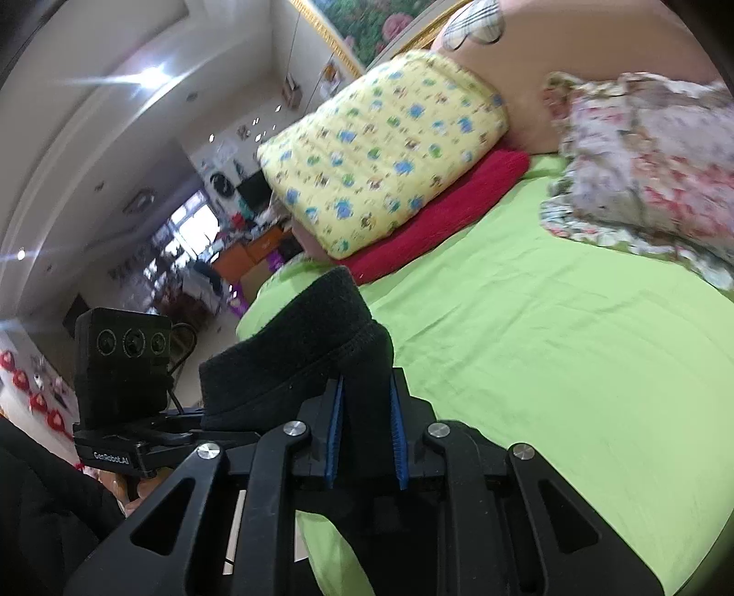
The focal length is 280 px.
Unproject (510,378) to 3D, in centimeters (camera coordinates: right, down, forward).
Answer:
(14.8, 7.7, 25.0)

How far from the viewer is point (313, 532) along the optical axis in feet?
0.760

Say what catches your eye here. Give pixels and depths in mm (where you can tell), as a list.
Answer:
- yellow printed pillow (380, 165): 480 mm
- pants (302, 358): 118 mm
- red towel (440, 220): 491 mm
- floral cloth (642, 165)
- green sheet (550, 366): 229 mm

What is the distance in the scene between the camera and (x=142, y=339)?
160mm

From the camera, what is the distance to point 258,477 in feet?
0.204

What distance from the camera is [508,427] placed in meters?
0.216

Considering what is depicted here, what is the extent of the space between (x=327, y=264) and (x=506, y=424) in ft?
1.755

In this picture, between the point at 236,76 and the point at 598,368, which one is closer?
the point at 598,368

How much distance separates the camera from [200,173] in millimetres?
2336

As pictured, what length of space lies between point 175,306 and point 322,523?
4.540 metres

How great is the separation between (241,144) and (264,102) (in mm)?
526

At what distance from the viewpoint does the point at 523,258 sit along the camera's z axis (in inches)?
13.79

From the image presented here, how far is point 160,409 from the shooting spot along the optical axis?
16.8 centimetres

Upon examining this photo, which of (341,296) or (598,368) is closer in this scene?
(341,296)

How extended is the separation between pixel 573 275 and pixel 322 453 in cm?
34.4

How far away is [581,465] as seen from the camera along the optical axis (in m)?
0.148

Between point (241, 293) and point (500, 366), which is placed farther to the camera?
point (241, 293)

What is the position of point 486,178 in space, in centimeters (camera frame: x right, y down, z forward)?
(24.0, -24.4, 48.0)
